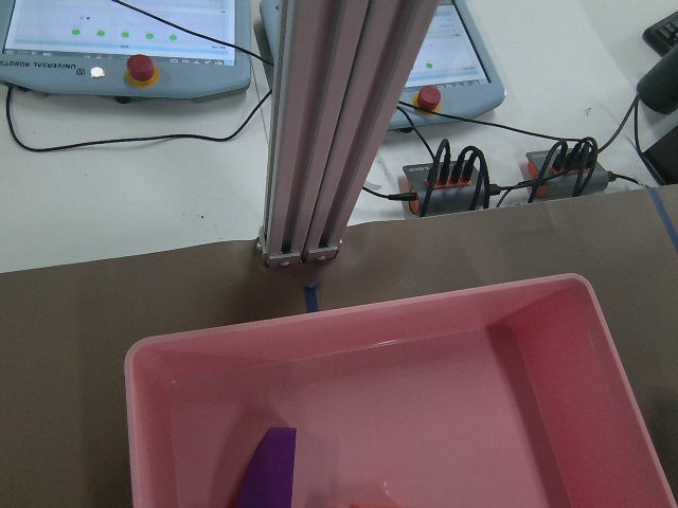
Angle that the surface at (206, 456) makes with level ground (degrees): 1
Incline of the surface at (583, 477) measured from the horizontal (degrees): 85
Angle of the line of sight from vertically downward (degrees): 25
